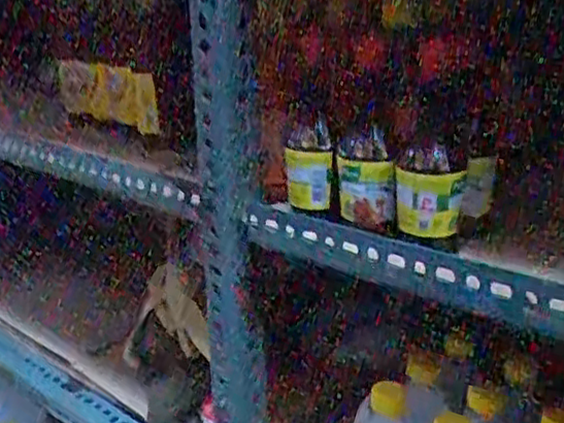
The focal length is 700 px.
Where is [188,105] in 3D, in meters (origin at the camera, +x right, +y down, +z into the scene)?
(-0.077, -0.087, 0.582)

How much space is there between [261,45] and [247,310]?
0.807ft

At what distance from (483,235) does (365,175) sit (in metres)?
0.092

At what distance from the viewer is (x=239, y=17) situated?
492 millimetres

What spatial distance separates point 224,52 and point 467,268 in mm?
237

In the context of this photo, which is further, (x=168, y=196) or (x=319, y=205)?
(x=168, y=196)

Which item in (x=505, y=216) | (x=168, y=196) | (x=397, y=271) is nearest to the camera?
(x=505, y=216)

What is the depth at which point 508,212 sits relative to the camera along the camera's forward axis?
1.427 ft

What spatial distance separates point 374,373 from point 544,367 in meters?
0.154

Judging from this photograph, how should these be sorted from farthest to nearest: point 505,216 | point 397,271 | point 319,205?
point 319,205, point 397,271, point 505,216

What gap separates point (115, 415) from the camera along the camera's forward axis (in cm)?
88.5

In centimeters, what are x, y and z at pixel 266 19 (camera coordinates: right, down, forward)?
(-1.0, -12.8, 46.7)

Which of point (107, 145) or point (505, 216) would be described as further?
point (107, 145)

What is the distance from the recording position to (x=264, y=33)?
481mm

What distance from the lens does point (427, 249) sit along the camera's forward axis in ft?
1.537

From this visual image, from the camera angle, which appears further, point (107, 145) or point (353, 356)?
point (107, 145)

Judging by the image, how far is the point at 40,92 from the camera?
720 mm

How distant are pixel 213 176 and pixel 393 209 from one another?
16.2 centimetres

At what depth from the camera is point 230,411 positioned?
2.259ft

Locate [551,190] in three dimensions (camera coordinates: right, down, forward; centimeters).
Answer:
(14.8, -1.2, 38.1)

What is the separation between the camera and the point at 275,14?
1.499 ft

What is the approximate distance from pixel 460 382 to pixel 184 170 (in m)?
0.288

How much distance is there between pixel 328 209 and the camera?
1.768 feet
